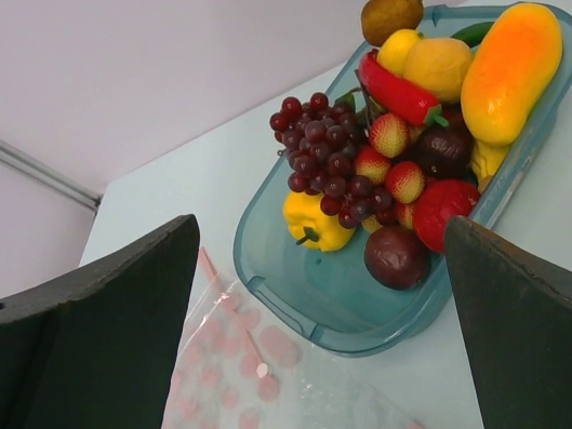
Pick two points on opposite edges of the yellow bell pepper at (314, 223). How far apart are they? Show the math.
Actual span ≈ 8.5 cm
Opposite edges: (288, 194), (338, 249)
Span in pixels = √((338 − 288)² + (249 − 194)²) = 74 px
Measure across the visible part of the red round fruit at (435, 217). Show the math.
Actual span ≈ 6.3 cm
Opposite edges: (420, 239), (462, 181)
Span in pixels = √((462 − 420)² + (239 − 181)²) = 72 px
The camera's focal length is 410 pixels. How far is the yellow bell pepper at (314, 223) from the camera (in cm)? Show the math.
Depth = focal length × actual span / span in pixels = 410 × 8.5 / 74 = 47.1 cm
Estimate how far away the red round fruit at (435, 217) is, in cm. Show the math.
Depth = focal length × actual span / span in pixels = 410 × 6.3 / 72 = 35.9 cm
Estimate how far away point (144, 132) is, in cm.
80.0
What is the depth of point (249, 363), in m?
0.48
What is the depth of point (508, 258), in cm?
9.9
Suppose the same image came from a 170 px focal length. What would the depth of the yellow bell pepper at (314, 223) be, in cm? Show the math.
Depth = focal length × actual span / span in pixels = 170 × 8.5 / 74 = 19.5 cm
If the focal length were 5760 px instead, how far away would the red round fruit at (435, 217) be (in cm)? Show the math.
Depth = focal length × actual span / span in pixels = 5760 × 6.3 / 72 = 504.0 cm
